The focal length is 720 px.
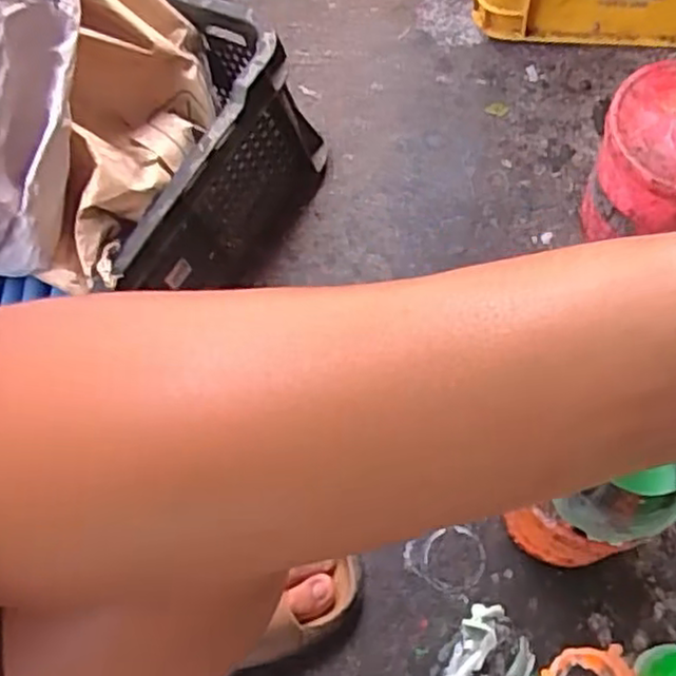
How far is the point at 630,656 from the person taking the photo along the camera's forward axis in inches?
23.01

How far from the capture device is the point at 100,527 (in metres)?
0.226

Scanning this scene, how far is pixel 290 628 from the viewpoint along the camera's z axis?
2.024 ft

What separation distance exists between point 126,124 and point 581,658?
0.615 meters

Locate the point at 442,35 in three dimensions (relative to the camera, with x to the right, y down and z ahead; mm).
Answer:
(131, -369, 856)

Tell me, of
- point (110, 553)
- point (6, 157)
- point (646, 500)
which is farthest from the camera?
point (6, 157)

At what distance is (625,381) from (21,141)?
1.807ft

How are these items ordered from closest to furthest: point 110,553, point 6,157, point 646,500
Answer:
1. point 110,553
2. point 646,500
3. point 6,157

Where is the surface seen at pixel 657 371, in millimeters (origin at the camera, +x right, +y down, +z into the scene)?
(70, 7, 146)

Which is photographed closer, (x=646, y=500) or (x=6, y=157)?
(x=646, y=500)

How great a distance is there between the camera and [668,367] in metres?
0.145

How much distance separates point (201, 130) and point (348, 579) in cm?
42.6

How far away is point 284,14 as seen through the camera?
92.2cm

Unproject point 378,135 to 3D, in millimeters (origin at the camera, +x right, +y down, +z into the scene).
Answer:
(51, -233, 821)

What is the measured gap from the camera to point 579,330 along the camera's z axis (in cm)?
15.4

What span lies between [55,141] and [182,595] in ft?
1.470

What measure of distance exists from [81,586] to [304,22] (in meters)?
0.821

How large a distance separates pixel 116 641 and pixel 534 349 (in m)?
0.204

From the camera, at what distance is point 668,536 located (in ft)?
2.036

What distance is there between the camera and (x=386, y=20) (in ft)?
2.912

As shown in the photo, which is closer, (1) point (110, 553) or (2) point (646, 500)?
(1) point (110, 553)

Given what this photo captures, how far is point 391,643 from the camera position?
0.627 metres
